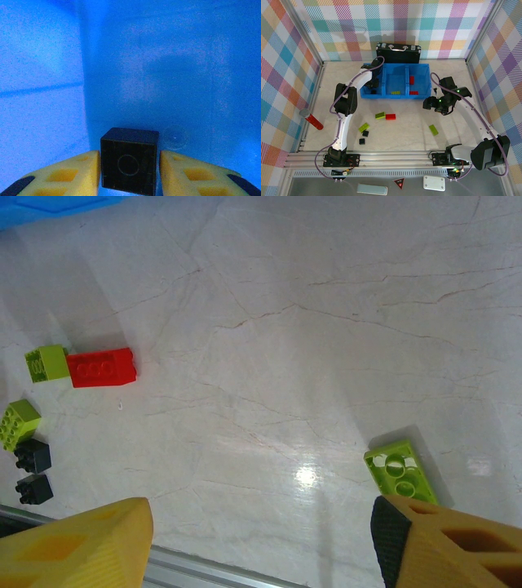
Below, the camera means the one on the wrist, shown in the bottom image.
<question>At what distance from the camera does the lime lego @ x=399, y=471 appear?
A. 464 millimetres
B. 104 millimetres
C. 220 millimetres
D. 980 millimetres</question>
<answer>C</answer>
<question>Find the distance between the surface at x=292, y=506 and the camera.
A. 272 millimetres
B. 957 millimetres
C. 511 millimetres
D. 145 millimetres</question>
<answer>A</answer>
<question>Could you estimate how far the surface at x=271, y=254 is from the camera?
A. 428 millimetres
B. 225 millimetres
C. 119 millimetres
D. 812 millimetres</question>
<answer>B</answer>
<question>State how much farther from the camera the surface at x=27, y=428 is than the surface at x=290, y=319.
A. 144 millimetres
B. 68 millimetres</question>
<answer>A</answer>
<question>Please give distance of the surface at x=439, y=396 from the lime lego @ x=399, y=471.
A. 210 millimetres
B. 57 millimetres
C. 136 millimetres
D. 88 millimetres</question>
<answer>B</answer>
